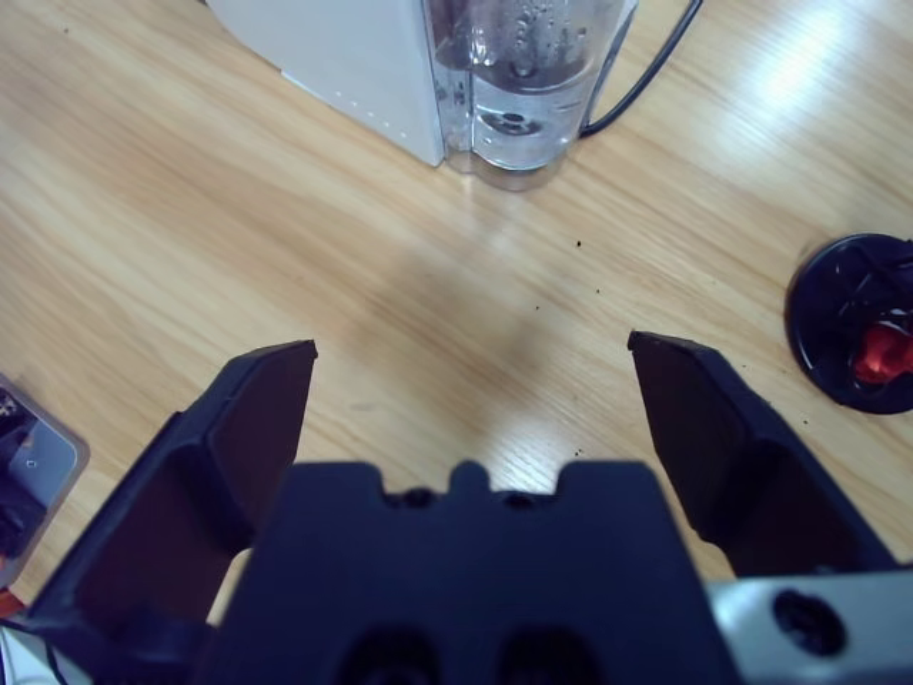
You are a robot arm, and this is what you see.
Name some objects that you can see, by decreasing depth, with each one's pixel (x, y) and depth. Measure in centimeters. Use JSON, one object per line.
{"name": "black plastic part", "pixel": [858, 281], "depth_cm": 25.1}
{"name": "red object", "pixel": [886, 353], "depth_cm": 21.9}
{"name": "white coffee machine", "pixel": [500, 90], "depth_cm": 18.9}
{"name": "black plastic part", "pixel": [742, 478], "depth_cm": 7.7}
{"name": "black plastic part", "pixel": [594, 581], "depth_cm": 4.4}

